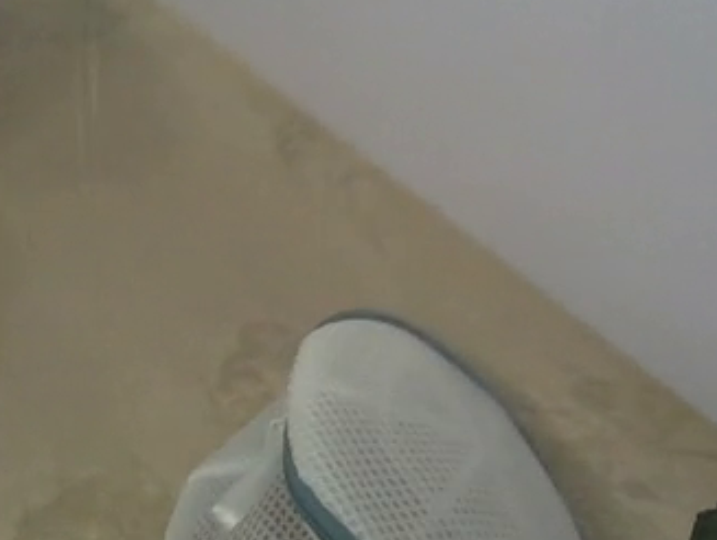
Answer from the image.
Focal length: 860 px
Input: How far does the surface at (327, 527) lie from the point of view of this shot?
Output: About 26.9 cm
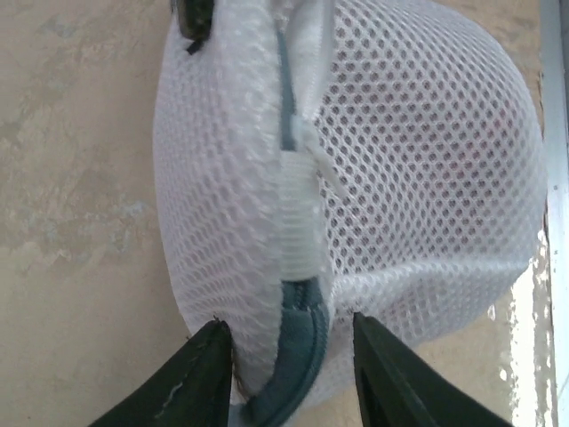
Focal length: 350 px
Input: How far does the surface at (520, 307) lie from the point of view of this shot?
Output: About 18.5 cm
